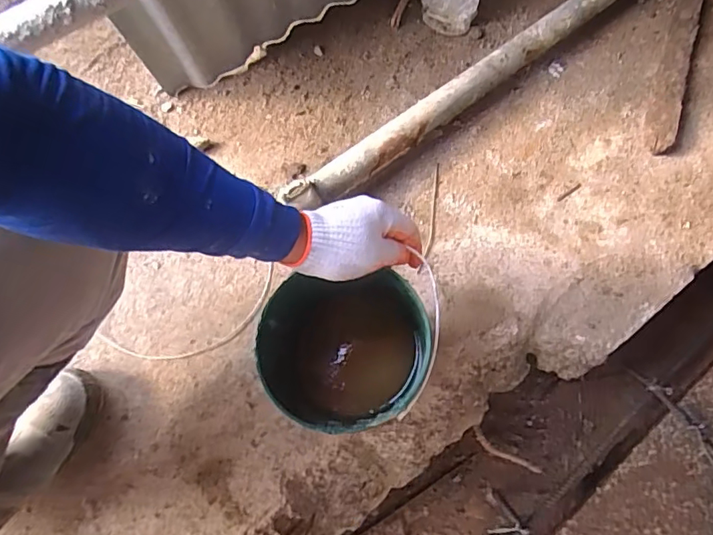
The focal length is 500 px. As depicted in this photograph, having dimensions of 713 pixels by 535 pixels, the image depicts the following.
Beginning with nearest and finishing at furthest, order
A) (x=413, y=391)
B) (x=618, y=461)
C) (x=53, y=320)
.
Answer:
(x=53, y=320), (x=413, y=391), (x=618, y=461)

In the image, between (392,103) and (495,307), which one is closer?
(495,307)

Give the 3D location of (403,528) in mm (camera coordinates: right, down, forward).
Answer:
(81, 389, 819)

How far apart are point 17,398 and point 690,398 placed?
2.942ft

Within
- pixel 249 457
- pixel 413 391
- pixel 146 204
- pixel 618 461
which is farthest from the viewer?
pixel 618 461

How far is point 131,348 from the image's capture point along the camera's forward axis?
75.3cm

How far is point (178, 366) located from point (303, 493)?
0.235m

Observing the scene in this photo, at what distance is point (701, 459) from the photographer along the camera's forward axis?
754mm

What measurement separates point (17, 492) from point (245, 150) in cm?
50.6

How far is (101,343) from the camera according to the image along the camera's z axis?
29.84 inches

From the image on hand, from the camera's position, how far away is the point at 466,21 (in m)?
0.825

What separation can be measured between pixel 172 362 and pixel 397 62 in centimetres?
58.7

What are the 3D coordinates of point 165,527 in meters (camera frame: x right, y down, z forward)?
(-0.222, 0.306, 0.693)

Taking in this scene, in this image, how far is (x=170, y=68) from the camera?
31.31 inches

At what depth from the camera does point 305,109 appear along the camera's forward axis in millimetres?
831

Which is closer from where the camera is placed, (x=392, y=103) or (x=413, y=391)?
(x=413, y=391)

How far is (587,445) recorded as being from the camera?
2.658ft

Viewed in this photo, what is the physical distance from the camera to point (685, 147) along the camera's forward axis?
74.6 centimetres

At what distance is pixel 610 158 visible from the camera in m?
0.759

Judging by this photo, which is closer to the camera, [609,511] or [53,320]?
[53,320]

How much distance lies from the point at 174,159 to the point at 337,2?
62.3 cm

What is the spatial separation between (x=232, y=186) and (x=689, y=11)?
87.9 cm

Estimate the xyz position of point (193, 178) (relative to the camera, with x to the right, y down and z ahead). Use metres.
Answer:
(-0.132, -0.078, 0.433)
